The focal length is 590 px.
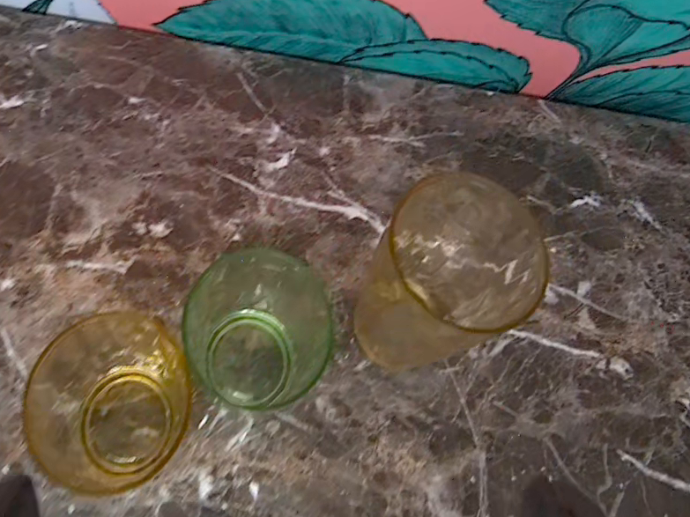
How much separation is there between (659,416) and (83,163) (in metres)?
0.45

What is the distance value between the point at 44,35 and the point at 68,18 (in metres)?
0.04

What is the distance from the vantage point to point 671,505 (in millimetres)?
445

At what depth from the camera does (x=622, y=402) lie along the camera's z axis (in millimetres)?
463

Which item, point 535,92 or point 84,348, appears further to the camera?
point 535,92

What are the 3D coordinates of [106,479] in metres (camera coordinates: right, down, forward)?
(-0.133, 0.112, 0.330)

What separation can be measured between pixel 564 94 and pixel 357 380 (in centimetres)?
32.4

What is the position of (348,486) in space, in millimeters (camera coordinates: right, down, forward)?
(-1, 133, 401)

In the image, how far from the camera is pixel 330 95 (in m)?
0.50

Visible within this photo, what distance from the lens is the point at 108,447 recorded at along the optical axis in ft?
1.23

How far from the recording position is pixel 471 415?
435 millimetres

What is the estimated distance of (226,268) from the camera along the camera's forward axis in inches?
13.55

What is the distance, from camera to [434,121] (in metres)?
0.51

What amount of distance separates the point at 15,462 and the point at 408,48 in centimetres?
41.9

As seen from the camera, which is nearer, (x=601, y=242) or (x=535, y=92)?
(x=601, y=242)

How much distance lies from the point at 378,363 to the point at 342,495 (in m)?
0.08

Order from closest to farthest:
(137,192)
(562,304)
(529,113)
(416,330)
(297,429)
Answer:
1. (416,330)
2. (297,429)
3. (137,192)
4. (562,304)
5. (529,113)

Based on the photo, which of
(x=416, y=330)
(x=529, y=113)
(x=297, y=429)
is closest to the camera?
(x=416, y=330)

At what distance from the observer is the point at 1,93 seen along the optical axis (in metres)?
0.43

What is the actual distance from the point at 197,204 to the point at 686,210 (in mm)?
405

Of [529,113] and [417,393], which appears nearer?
[417,393]

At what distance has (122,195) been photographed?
1.410ft

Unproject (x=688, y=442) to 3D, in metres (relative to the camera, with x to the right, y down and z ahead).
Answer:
(0.233, 0.115, 0.463)
